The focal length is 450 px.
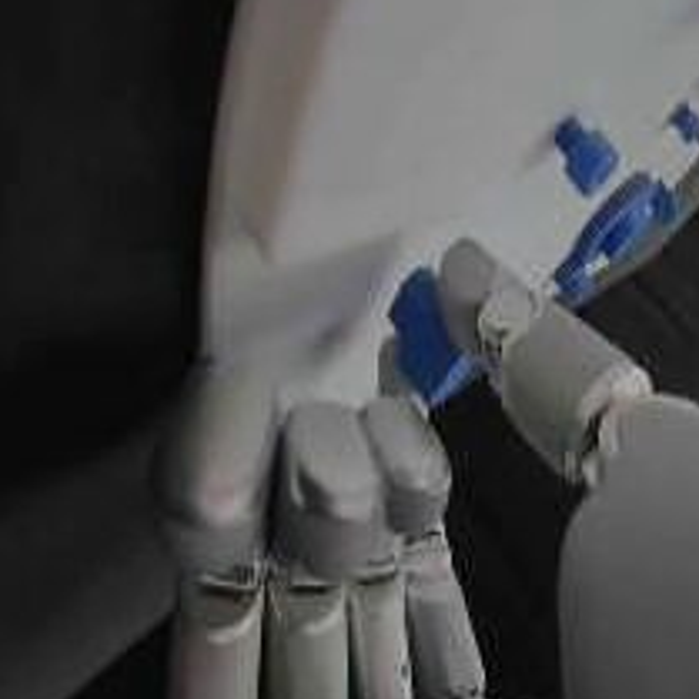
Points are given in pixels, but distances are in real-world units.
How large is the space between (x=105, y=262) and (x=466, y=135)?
0.073m

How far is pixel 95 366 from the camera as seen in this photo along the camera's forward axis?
0.316 ft

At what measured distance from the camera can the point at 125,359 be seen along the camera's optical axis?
0.336 feet

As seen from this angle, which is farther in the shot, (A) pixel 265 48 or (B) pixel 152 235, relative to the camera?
(B) pixel 152 235

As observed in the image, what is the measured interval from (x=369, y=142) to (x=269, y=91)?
1.8 centimetres

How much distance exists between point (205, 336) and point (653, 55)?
14.2 cm

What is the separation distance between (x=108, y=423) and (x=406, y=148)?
8.9 centimetres

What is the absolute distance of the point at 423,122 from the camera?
3.06 inches

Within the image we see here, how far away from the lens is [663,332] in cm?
128.5

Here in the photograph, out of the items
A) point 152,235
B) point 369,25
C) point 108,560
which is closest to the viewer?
point 369,25

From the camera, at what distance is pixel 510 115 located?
3.65 inches

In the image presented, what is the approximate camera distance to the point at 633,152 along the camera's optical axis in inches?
6.95

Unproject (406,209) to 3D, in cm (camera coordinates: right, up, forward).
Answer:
(1.1, 2.4, 9.7)

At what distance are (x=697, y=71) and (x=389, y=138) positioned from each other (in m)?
0.164

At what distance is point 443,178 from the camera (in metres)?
0.097

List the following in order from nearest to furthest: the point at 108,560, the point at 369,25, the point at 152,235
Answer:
1. the point at 369,25
2. the point at 152,235
3. the point at 108,560

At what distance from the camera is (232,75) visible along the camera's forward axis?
70mm

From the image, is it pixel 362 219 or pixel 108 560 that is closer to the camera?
pixel 362 219

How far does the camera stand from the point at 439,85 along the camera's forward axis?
7.2cm

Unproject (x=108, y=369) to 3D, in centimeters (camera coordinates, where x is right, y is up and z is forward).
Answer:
(-5.6, -0.2, 10.0)

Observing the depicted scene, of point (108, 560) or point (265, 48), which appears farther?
point (108, 560)

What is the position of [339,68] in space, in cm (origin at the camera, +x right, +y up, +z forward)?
(-0.3, 3.0, 5.9)

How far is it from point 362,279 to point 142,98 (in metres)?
0.078
